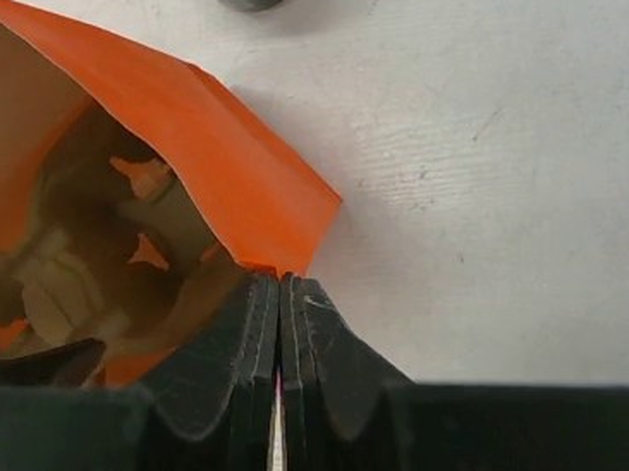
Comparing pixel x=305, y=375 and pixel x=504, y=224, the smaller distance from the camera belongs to pixel x=305, y=375.
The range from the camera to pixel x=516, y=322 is 37.7 centimeters.
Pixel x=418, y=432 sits 3.3 centimeters from the camera.
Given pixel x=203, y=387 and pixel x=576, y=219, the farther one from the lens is pixel x=576, y=219.
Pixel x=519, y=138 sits 37.9 centimeters from the camera.
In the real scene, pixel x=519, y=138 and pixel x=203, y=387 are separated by 33.0 centimeters, point to point.
